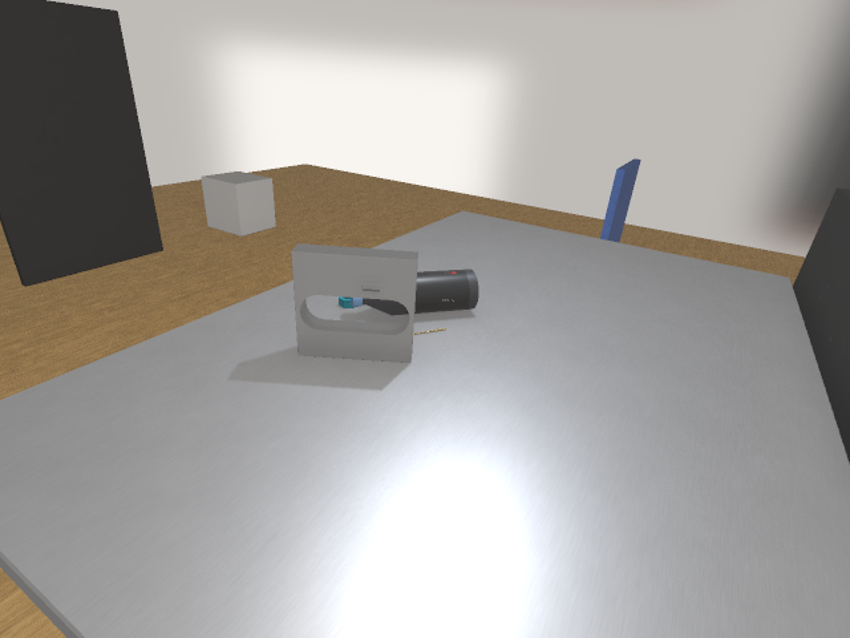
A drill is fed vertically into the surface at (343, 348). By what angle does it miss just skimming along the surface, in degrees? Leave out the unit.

0

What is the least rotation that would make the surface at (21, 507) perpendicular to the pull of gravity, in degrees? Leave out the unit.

0

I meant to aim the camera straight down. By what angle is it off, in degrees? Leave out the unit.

63

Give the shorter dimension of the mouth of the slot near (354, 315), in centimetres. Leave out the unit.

4.8

